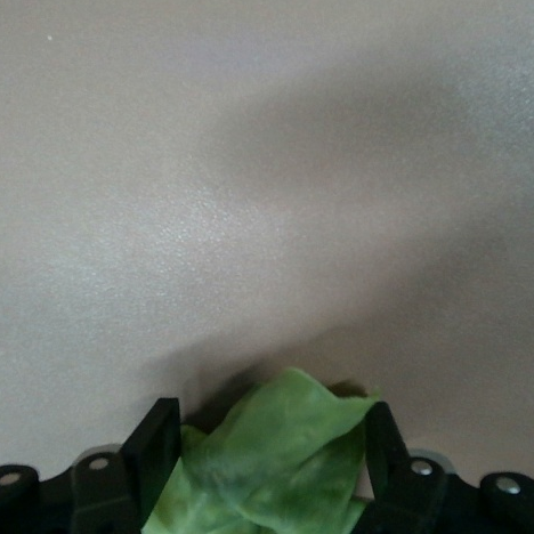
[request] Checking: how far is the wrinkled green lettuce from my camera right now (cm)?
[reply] The distance from the camera to the wrinkled green lettuce is 13.4 cm.
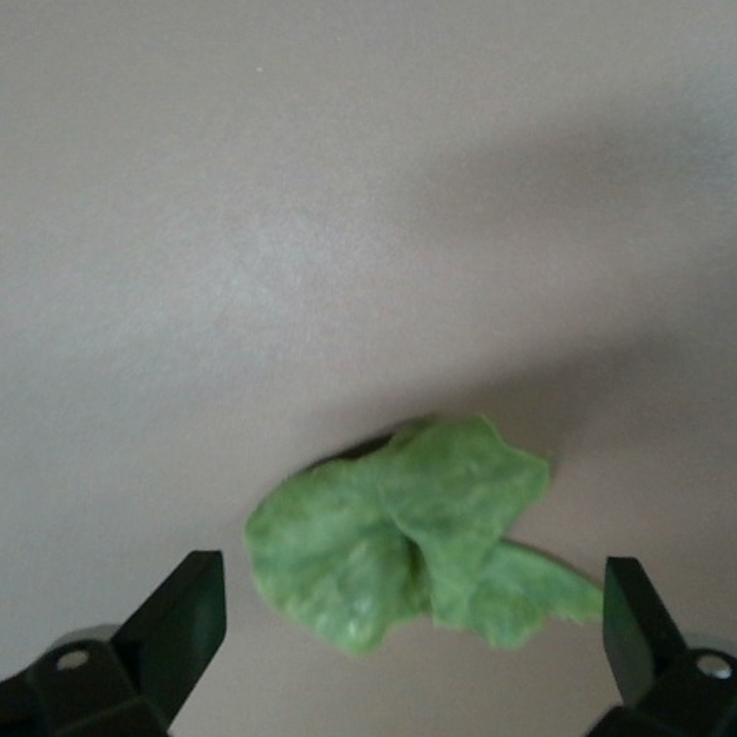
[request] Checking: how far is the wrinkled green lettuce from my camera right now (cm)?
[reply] The distance from the camera to the wrinkled green lettuce is 23.0 cm.
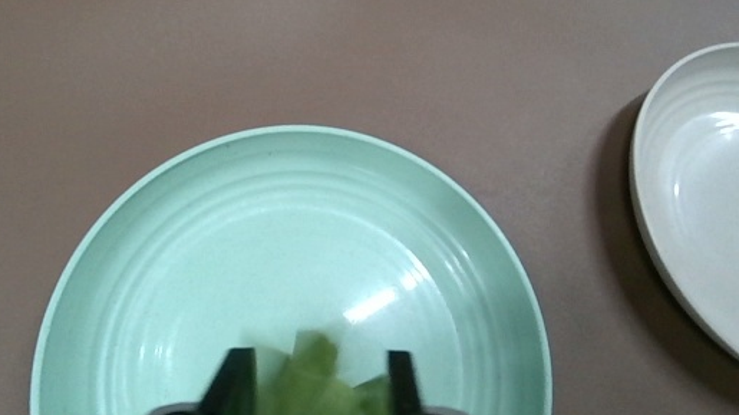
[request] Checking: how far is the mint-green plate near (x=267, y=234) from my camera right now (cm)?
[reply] The distance from the camera to the mint-green plate is 24.2 cm.
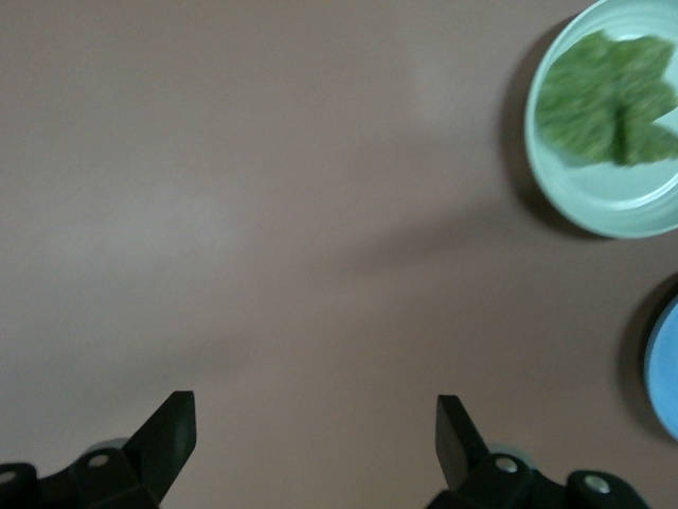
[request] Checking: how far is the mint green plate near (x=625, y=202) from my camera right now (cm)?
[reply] The distance from the camera to the mint green plate near (x=625, y=202) is 36.0 cm.
